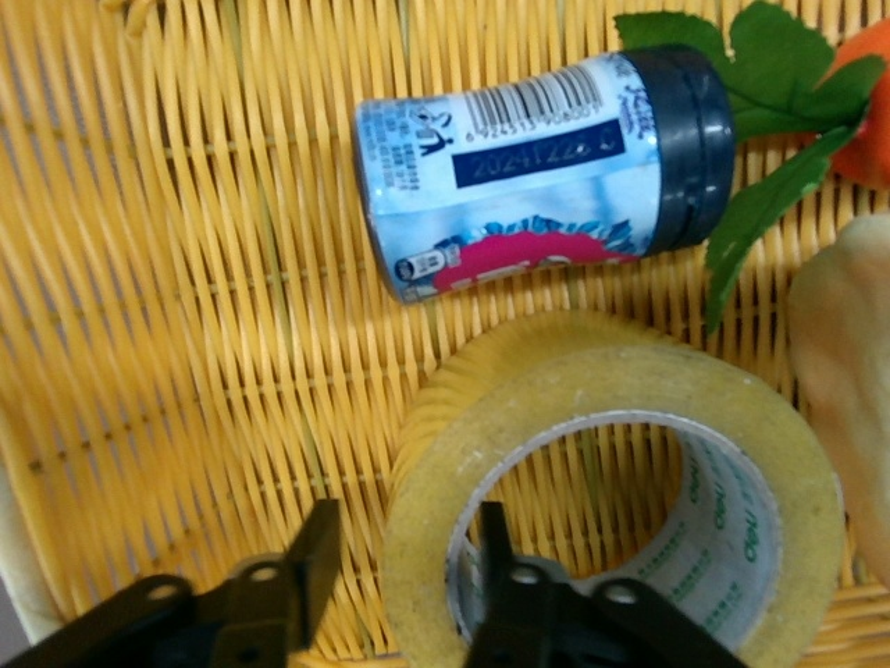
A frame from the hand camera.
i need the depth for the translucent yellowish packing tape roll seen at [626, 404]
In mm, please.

It's roughly 118 mm from the lens.

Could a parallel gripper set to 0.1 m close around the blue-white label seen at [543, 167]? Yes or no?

yes

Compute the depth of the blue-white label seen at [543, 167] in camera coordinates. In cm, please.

The camera is 11.2 cm from the blue-white label seen at [543, 167].

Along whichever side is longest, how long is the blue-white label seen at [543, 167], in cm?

My estimate is 6.2 cm.

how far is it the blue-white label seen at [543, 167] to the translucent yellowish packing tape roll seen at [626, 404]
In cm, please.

Looks like 5.4 cm.

